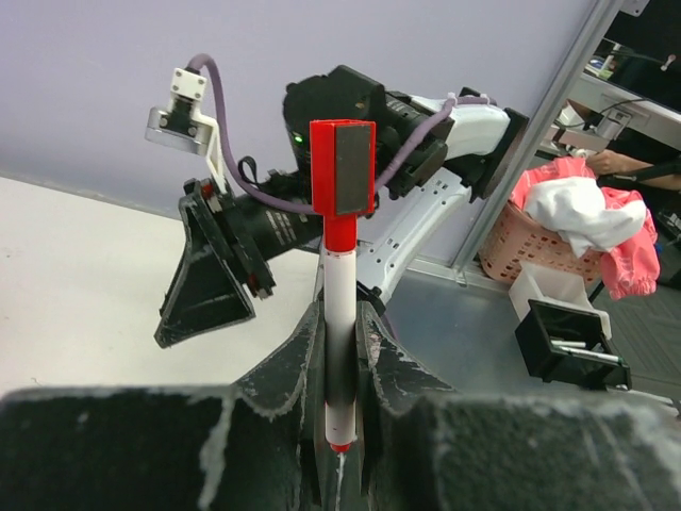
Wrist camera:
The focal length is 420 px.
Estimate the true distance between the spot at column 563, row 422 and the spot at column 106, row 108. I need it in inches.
In the real scene, the spot at column 563, row 422 and the spot at column 106, row 108 are separated by 33.9 inches, point to point.
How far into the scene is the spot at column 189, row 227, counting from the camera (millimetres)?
The spot at column 189, row 227 is at a depth of 282 millimetres.
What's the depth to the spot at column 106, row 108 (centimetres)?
The z-distance from the camera to the spot at column 106, row 108 is 72.3 centimetres.
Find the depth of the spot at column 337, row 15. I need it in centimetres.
Along the camera's viewing axis, the spot at column 337, row 15 is 63.9 centimetres out.
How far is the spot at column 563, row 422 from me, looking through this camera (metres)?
From the viewpoint of this photo, the spot at column 563, row 422 is 0.032 metres away.
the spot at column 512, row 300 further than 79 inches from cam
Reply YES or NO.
NO.
